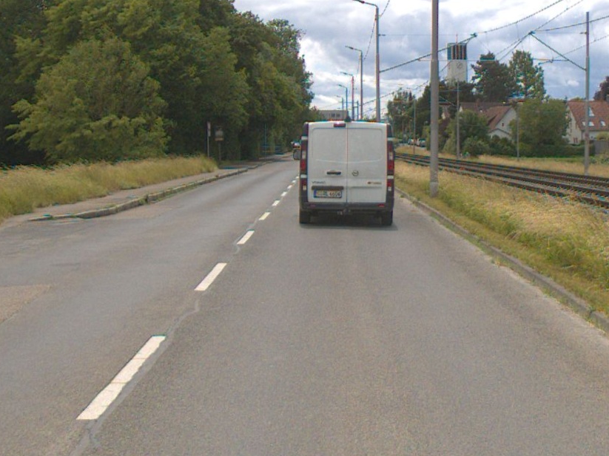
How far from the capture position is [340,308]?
11.4m

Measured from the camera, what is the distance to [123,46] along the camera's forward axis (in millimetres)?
76252

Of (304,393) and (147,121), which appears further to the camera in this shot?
(147,121)

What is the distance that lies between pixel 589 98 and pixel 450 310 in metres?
55.8

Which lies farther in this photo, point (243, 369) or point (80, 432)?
point (243, 369)

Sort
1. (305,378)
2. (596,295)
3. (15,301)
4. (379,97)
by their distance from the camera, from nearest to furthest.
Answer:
(305,378)
(596,295)
(15,301)
(379,97)

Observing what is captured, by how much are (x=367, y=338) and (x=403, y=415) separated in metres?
2.78

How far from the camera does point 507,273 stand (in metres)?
14.8

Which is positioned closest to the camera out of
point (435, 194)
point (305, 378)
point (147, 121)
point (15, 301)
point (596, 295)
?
point (305, 378)

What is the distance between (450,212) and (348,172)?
4.31m

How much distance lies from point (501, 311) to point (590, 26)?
5627 cm

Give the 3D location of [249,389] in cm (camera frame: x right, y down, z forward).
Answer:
(-35, 97, 766)

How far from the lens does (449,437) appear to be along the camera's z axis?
6463 mm

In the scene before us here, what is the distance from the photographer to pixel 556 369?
8461 mm

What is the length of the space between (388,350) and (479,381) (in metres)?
1.29

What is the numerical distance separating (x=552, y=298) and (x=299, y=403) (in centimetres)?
580

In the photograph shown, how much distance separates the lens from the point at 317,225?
22.3 meters

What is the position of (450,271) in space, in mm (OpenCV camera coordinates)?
(1815, 519, 14847)

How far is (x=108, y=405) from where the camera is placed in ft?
23.7

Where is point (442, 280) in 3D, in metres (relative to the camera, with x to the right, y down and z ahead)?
(1.63, 0.58, 14.01)

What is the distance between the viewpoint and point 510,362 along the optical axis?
876 cm

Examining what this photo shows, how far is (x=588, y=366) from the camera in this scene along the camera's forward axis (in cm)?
854
